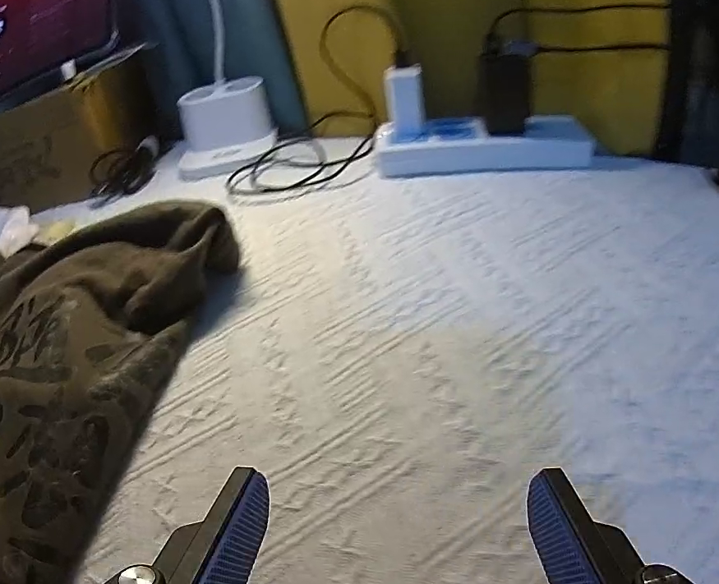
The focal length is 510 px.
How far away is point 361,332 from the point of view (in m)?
0.28

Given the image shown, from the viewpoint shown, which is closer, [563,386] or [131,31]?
[563,386]

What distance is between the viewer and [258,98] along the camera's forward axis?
0.50m

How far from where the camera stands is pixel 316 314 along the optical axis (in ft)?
0.97

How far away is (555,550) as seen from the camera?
0.09 meters

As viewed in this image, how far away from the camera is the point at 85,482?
0.20m

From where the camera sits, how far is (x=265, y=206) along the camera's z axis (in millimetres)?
417

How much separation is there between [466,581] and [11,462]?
21.1 centimetres

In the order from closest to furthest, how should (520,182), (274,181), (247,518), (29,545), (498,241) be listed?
(247,518), (29,545), (498,241), (520,182), (274,181)

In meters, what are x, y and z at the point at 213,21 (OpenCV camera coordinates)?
(-0.156, -0.285, 0.463)

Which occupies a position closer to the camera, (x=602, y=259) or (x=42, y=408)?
(x=42, y=408)

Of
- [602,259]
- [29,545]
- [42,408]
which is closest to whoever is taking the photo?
[29,545]

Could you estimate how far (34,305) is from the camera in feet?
0.88

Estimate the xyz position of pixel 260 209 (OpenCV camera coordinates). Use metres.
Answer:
(-0.082, -0.070, 0.415)

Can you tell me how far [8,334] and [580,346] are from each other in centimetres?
33.5

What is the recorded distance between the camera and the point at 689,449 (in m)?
0.18

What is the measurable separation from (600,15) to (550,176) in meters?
0.15

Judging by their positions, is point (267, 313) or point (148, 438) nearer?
point (148, 438)

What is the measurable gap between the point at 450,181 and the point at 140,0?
1.292ft

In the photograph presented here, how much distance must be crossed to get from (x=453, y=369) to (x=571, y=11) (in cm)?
32.5

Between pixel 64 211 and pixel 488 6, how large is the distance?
476 millimetres

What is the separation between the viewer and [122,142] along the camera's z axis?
511 millimetres

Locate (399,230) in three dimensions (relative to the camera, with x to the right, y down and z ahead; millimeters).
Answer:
(28, -44, 358)
